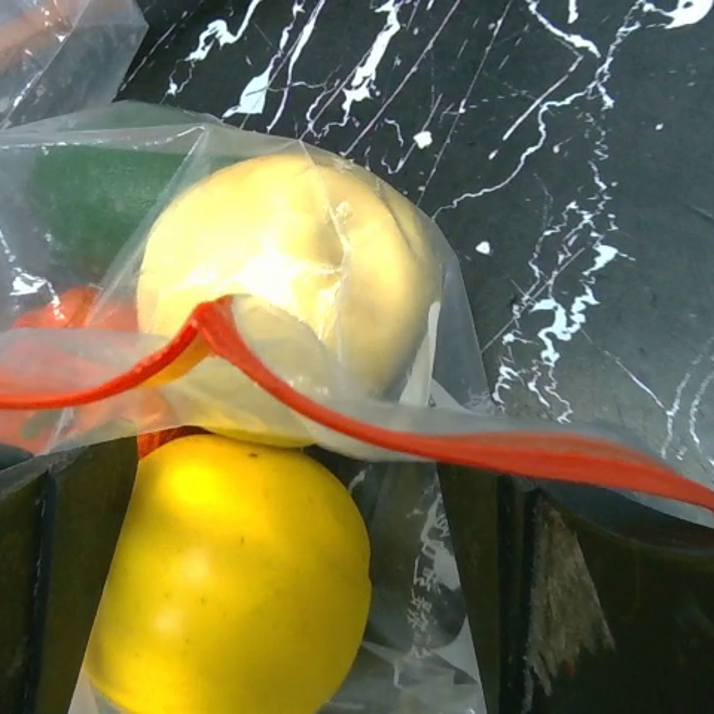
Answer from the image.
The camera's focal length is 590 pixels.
Input: If the frame stays fixed, which way must the picture move to put the bright yellow fruit at <235, 606> in the centre, left or right?
Output: right
Input: If the bright yellow fruit at <235, 606> swapped spots with whatever lies at the centre of the frame, would the bright yellow fruit at <235, 606> head right or left?
Output: right
